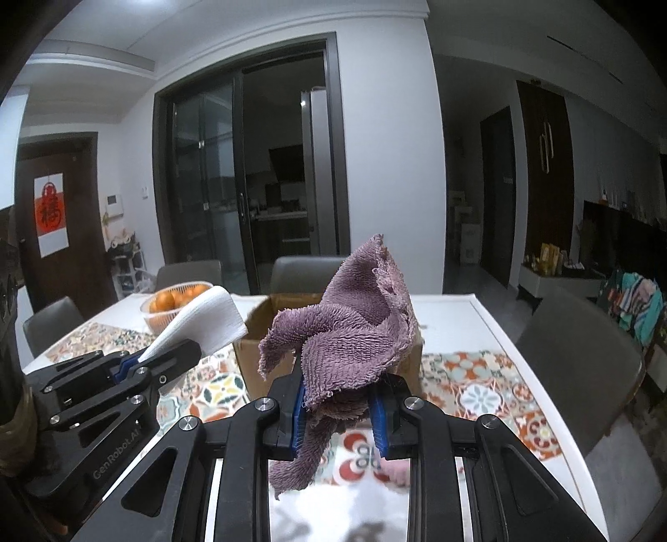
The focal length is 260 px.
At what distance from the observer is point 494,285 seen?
8.442 ft

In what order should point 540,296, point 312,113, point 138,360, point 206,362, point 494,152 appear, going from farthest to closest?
1. point 494,152
2. point 540,296
3. point 312,113
4. point 206,362
5. point 138,360

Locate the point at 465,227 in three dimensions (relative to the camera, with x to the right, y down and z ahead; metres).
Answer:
(1.734, -0.819, 3.127)

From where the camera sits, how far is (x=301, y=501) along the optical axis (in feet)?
0.724

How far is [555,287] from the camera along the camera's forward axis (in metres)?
0.437

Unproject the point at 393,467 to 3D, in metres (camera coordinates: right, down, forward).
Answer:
(0.069, 0.221, 0.255)

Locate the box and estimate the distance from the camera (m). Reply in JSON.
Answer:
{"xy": [249, 355], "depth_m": 0.296}

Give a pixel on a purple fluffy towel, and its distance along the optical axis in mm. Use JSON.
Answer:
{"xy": [350, 329], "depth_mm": 104}

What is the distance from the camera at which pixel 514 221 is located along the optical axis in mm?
2211

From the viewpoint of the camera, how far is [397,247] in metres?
1.496

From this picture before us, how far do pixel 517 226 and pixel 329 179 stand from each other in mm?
2015

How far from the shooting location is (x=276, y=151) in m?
3.296

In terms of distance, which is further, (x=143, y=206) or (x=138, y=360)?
(x=143, y=206)

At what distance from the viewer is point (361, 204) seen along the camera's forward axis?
1.438 m

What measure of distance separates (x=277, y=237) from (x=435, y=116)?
2.799 m

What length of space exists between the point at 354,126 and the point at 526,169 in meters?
1.771

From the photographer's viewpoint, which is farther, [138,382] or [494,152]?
[494,152]

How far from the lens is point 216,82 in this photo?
129.8 centimetres

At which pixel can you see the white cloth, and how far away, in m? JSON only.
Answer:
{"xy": [204, 320], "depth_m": 0.150}

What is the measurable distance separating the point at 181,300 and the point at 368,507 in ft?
2.357
